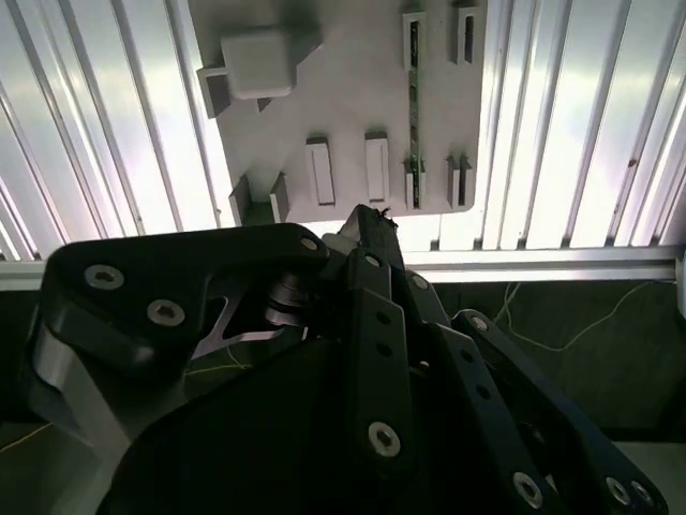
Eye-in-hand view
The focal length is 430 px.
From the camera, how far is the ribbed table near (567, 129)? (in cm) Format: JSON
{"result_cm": 33.5}

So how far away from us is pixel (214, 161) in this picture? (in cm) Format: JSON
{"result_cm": 36.6}

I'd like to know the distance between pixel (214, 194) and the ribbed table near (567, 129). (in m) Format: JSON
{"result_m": 0.302}

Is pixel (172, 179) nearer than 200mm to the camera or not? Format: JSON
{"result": false}

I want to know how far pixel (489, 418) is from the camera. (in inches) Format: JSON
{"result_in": 3.0}

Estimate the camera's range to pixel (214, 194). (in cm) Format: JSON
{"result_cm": 38.4}

